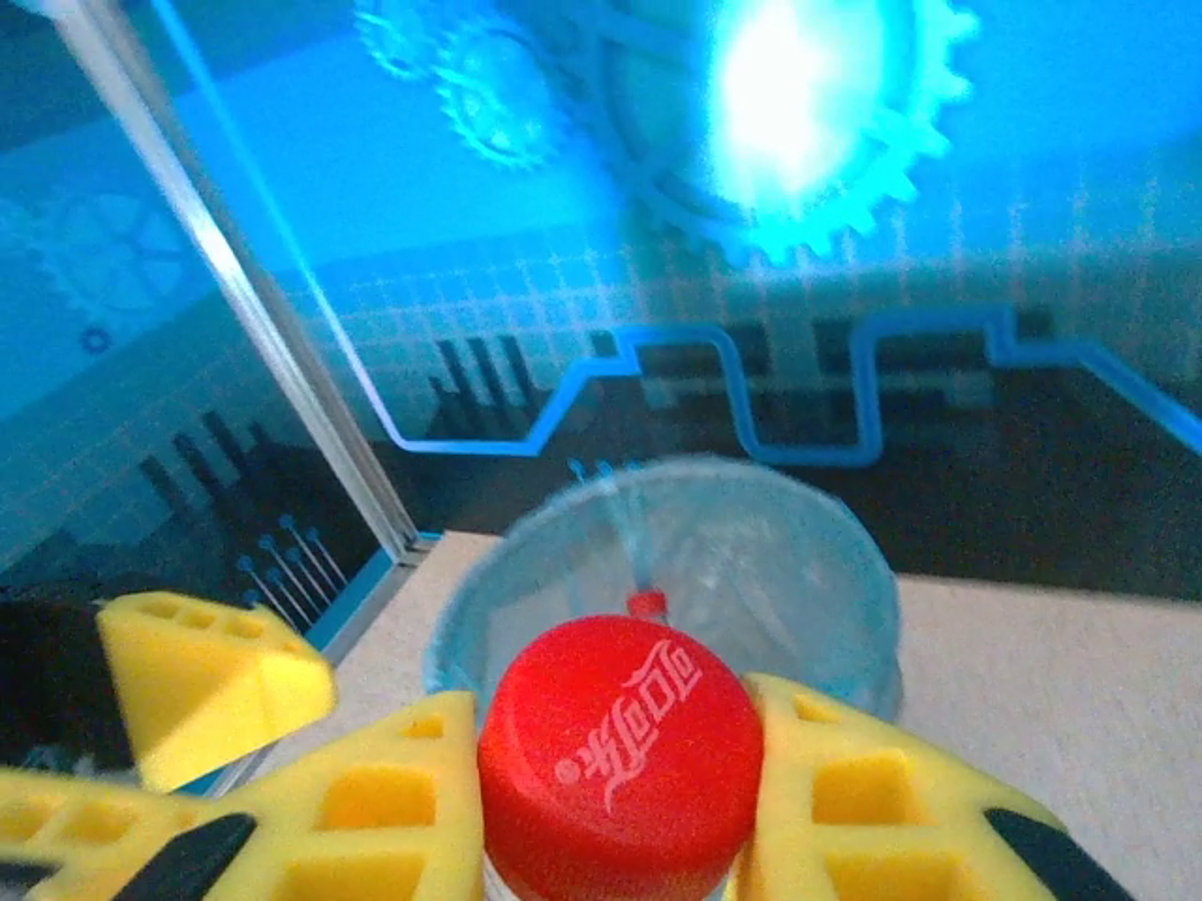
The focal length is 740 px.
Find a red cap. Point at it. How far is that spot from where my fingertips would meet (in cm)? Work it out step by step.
Where the fingertips would meet: pixel (614, 731), depth ~ 9.3 cm
Red cap: pixel (624, 736), depth ~ 7.6 cm
Forward = object depth - fingertip depth = 7.6 - 9.3 = -1.7 cm
Right of the fingertips ~ 0.1 cm
Down from the fingertips ~ -0.6 cm
Distance = sqrt(forward**2 + right**2 + down**2) = sqrt((-1.7)**2 + 0.1**2 + (-0.6)**2) = 1.8 cm
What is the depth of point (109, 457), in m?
0.740
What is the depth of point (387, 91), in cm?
64.5
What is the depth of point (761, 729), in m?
0.077
